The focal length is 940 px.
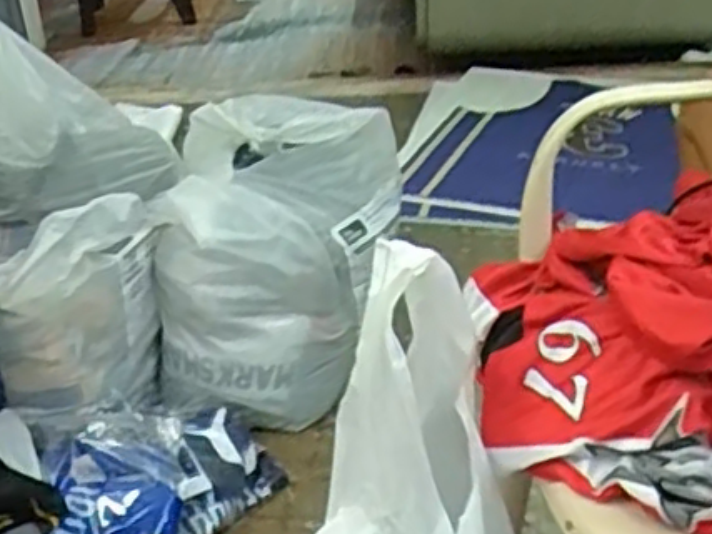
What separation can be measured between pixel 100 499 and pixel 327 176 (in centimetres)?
64.3

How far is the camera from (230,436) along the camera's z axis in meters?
1.394

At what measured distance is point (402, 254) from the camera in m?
0.707

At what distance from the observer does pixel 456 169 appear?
7.420 ft

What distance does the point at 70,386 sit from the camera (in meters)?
1.301

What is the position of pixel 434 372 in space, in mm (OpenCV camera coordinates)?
(66, 91, 814)

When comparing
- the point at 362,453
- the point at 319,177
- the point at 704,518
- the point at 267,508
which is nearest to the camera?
the point at 704,518

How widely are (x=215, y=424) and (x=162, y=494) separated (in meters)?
0.202

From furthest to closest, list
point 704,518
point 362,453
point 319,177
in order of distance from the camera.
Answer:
point 319,177 > point 362,453 > point 704,518

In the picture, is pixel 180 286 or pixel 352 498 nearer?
pixel 352 498

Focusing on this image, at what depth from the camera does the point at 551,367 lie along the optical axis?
2.638ft

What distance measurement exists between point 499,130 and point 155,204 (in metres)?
1.160

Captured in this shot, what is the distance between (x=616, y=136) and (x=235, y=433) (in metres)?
1.337

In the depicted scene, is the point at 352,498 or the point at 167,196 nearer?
the point at 352,498

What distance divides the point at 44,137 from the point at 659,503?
0.869 m

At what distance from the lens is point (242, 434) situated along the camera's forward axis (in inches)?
55.66

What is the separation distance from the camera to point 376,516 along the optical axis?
2.600 feet

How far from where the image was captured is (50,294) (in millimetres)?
1230

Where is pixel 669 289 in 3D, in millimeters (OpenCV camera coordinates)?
(246, 18, 766)

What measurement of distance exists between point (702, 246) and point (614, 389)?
0.134 m

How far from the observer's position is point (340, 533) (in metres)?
0.794

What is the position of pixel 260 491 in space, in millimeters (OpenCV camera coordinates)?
(-137, 323, 1348)

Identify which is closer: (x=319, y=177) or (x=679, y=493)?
(x=679, y=493)
